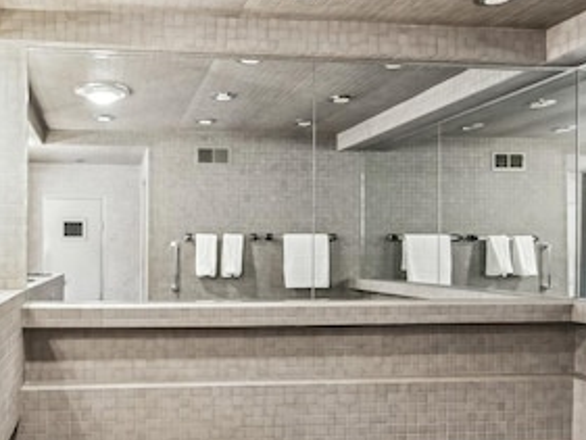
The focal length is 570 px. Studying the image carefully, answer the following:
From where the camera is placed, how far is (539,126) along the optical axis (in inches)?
149

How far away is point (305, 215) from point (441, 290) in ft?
2.89

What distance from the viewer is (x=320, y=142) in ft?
11.2

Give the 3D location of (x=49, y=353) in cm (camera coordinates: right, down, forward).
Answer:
(-119, 66, 259)

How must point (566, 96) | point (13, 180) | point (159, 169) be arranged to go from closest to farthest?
1. point (13, 180)
2. point (159, 169)
3. point (566, 96)

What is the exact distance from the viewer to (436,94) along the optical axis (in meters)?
3.64

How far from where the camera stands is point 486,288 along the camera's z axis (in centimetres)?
357

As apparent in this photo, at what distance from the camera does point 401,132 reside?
145 inches

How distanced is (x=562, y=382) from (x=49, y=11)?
328 centimetres

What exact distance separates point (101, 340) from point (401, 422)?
159 centimetres

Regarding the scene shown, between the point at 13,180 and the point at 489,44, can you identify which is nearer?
the point at 13,180

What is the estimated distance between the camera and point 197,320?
281cm

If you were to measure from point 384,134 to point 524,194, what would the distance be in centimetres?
87

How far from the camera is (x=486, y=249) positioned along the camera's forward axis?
3689 millimetres

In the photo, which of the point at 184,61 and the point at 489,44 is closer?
the point at 184,61

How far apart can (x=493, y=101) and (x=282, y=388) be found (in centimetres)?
209

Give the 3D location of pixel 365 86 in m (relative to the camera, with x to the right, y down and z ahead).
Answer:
(0.36, -0.73, 3.46)

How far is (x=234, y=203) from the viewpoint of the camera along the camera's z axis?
10.6 feet

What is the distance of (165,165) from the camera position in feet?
10.4

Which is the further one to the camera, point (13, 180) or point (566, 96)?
point (566, 96)

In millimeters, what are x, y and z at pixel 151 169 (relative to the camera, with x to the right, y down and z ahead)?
(-801, -280, 3138)

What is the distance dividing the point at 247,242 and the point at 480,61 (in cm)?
160

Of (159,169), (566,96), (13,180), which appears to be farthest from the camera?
(566,96)
